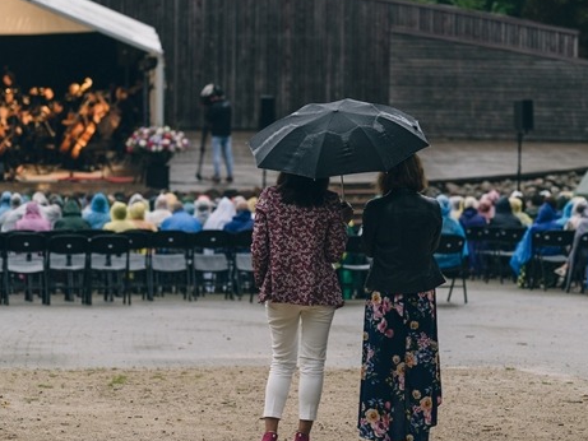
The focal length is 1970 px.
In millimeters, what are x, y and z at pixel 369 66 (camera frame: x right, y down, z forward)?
(1622, -3313, 42507)

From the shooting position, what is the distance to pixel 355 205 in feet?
99.0

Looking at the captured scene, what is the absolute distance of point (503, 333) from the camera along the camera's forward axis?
17792 mm

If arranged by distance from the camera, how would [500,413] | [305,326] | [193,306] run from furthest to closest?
1. [193,306]
2. [500,413]
3. [305,326]

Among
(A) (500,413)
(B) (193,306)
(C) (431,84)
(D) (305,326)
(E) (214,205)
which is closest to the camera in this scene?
(D) (305,326)

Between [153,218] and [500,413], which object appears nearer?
[500,413]

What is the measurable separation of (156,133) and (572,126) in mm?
12073

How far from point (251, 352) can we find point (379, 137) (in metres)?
5.86

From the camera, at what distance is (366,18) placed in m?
42.4

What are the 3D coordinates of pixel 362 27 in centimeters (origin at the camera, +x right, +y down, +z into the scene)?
(148, -416, 4244)

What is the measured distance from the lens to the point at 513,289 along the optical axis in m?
23.0

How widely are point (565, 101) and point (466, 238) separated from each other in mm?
18057

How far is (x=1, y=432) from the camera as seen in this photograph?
11541 mm

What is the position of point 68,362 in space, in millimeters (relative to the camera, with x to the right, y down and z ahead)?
(-1716, 1081, 15025)

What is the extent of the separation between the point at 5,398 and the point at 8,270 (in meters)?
7.57

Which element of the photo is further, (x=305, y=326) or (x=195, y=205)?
(x=195, y=205)

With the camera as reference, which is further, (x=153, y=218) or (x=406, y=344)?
(x=153, y=218)

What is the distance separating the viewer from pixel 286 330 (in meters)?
10.5

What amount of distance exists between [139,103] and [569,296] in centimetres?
1518

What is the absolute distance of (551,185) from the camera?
116ft

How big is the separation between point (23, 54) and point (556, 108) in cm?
1106

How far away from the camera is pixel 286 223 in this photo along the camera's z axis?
1052 centimetres

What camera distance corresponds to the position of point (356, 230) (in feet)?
71.3
